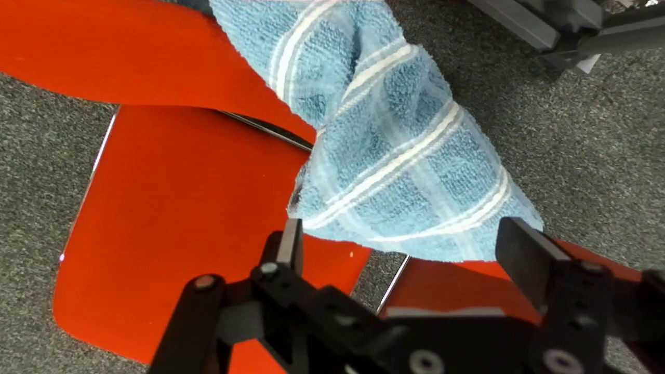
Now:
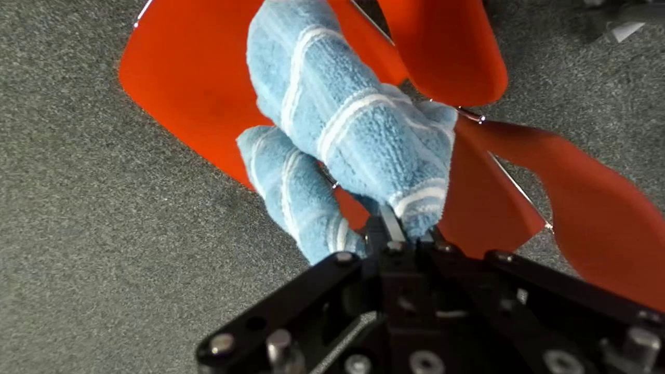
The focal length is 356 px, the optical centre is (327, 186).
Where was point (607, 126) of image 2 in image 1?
[610, 150]
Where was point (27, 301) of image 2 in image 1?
out of view
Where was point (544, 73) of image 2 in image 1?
[523, 123]
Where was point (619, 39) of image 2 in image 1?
[586, 70]
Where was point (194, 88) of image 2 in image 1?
[150, 306]
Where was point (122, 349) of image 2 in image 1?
out of view
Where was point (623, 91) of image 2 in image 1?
[610, 113]
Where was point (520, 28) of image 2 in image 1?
[482, 91]
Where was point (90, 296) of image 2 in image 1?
out of view
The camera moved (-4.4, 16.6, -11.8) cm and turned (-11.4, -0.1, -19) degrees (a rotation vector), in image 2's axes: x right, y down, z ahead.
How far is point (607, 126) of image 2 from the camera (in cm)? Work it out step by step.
In image 1: (610, 150)
Lens distortion: small
Without the rotation = (610, 150) rotated by (11.4, 0.1, 19) degrees = (623, 175)
Disparity in y = 175 − 126 = 49 px
Pixels from centre = 175 − 186 = -11 px
Depth = (focal length × move down − pixels from centre × move ahead) / disparity = (356 × 16.6 − (-11) × (-11.8)) / 49 = (5909.6 − 129.8) / 49 = 5779.8 / 49 = 118.0 cm
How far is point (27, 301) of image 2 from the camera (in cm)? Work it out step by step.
In image 1: out of view, so can't triangulate
Depth ≈ 155.0 cm
